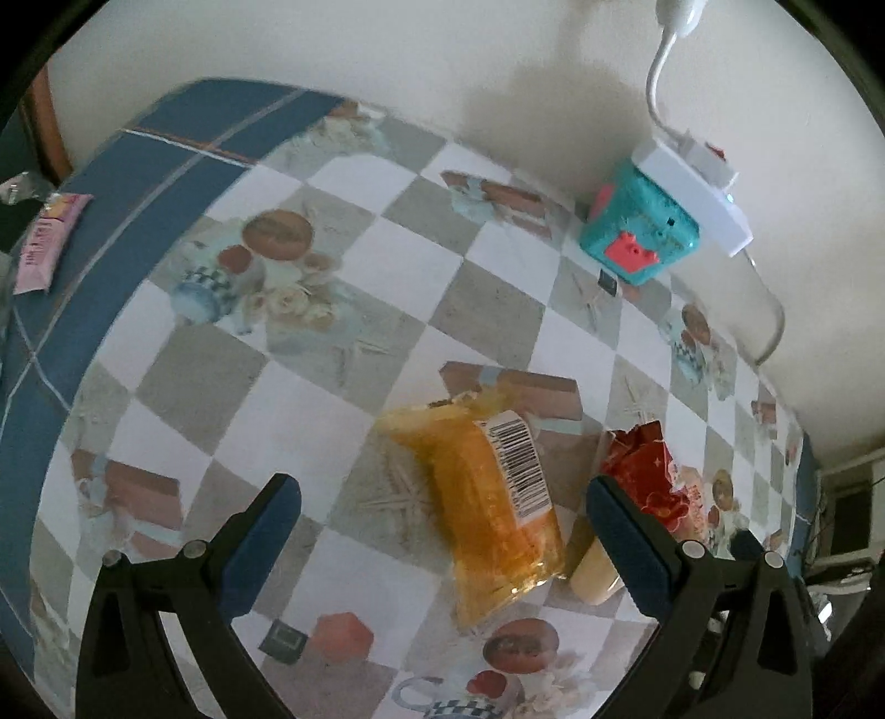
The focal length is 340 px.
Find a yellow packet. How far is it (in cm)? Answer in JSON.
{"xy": [477, 450], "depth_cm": 13.5}
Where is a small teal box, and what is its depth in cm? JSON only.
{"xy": [637, 230], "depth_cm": 20.9}
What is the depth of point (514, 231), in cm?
24.0
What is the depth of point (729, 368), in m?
0.28
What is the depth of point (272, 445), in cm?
15.0
